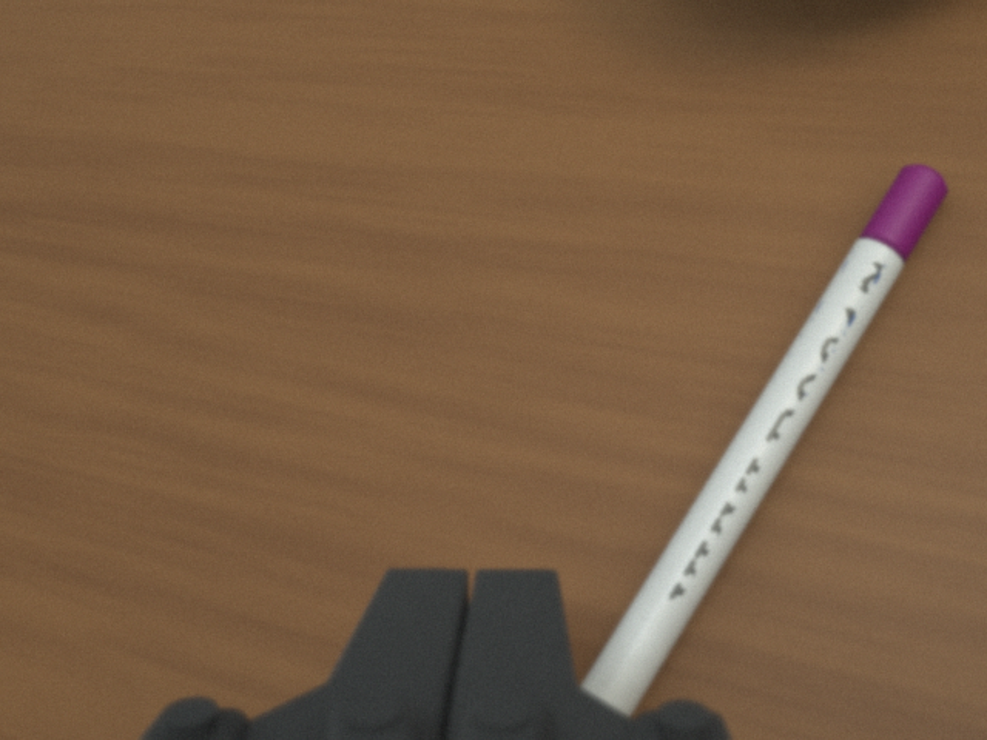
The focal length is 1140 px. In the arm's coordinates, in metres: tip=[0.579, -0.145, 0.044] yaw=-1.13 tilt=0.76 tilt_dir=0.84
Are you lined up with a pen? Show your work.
Pen: at (765, 441)
Spot straight below the gripper: (548, 689)
Gap right in the picture ≈ 0.033 m
Gap up in the picture ≈ 0.030 m
Picture right, in the arm's axes = (cos(yaw), sin(yaw)) = (cos(-1.13), sin(-1.13)) = (0.427, -0.904)
Picture up, in the arm's axes = (-sin(yaw), cos(yaw)) = (0.904, 0.427)
Move = gap right · picture right + gap up · picture up = 0.033 · (0.427, -0.904) + 0.030 · (0.904, 0.427) = (0.041, -0.017) m
Goal = tip + move = (0.579, -0.145) + (0.041, -0.017) = (0.620, -0.162) m
Length of the move = √(0.041² + (-0.017)²) = 0.044 m
Lined up (within 0.02 m)? 0.044 ≥ 0.02, so no
